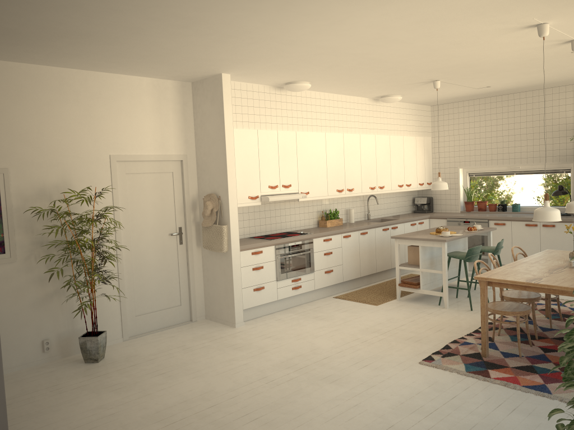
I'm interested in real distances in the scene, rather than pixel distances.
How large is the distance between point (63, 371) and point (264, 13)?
12.0 feet

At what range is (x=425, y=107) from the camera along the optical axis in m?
9.05

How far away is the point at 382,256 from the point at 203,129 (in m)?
3.55

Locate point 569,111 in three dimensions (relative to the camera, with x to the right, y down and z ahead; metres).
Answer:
(4.28, -1.52, 7.52)

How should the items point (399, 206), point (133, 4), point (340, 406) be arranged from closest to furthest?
1. point (133, 4)
2. point (340, 406)
3. point (399, 206)

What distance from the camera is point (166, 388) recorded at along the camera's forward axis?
13.5 ft

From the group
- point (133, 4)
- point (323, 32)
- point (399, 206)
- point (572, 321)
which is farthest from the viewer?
point (399, 206)

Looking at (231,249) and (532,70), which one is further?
(532,70)

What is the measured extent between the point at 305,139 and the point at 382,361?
340 centimetres

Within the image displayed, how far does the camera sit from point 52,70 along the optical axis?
4.88m

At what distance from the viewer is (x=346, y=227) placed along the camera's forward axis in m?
7.29

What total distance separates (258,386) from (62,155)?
9.72ft

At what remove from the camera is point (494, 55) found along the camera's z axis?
5.29 metres

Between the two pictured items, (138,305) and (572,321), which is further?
(138,305)

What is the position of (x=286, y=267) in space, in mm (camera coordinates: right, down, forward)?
(-11, 722, 6334)

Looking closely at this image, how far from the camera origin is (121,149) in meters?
5.38

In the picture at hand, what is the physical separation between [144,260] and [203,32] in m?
2.74

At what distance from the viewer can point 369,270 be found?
756 cm

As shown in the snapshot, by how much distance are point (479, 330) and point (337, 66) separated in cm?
320

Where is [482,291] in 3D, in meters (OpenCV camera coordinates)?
(1.73, 0.72, 4.40)

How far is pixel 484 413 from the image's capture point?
3.46 metres

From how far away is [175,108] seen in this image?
584 centimetres

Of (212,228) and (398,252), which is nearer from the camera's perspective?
(212,228)
